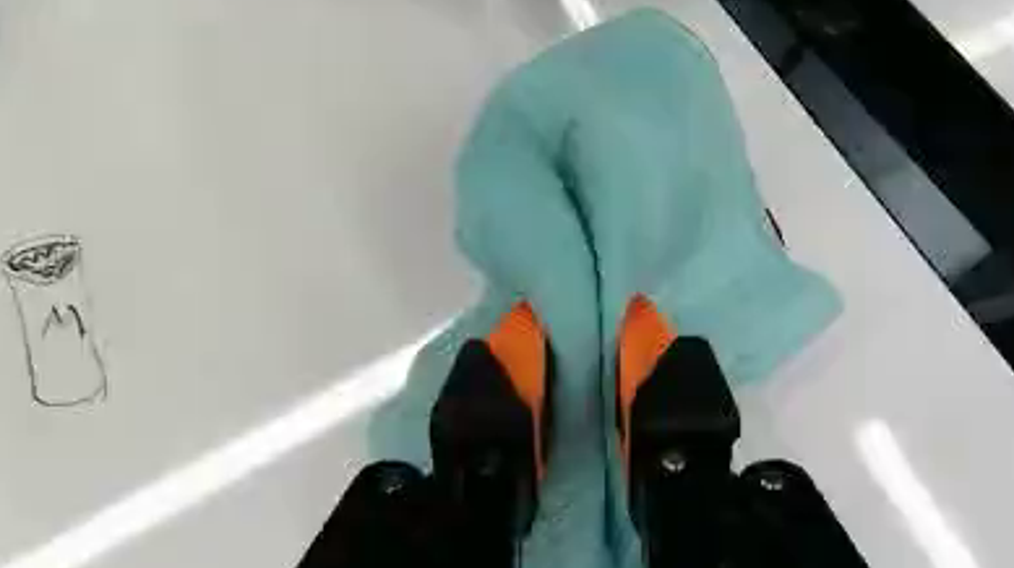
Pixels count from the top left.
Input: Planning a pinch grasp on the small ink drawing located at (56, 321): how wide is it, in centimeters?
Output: 3.3 centimeters
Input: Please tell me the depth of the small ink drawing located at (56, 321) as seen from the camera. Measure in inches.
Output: 11.8 inches
